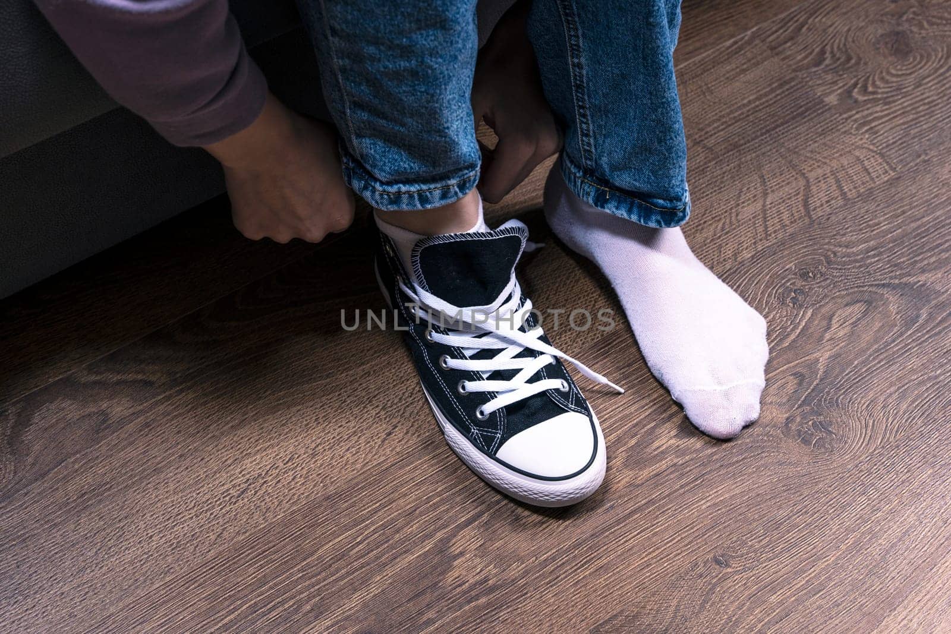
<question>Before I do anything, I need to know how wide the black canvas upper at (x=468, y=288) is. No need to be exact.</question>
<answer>9 centimetres.</answer>
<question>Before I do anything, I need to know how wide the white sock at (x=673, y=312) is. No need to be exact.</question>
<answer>8 centimetres.</answer>
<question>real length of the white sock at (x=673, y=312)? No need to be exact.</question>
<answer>25 centimetres.</answer>
